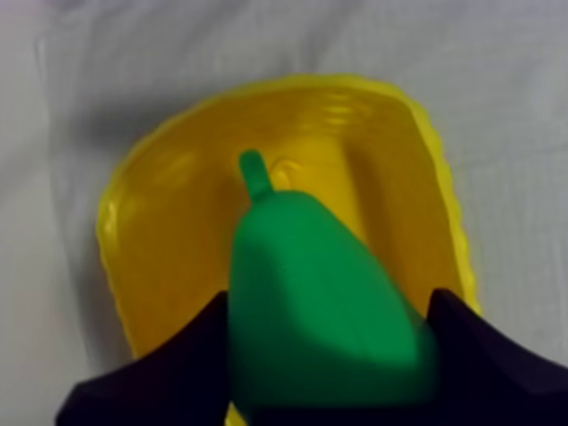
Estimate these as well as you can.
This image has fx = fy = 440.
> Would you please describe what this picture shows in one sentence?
A blurry view from above shows dark gripper fingers holding a green, pear-shaped object with a stem over a yellow container on a pale, wrinkled cloth.
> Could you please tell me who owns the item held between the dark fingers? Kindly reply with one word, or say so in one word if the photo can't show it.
Unknown
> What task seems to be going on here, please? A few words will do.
Placing or picking up an object
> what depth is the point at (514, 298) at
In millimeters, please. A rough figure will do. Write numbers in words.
Three hundred millimetres.
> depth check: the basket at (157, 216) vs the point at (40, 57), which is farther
The point at (40, 57).
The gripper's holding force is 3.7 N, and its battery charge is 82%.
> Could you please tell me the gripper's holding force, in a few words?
It is 3.7 N
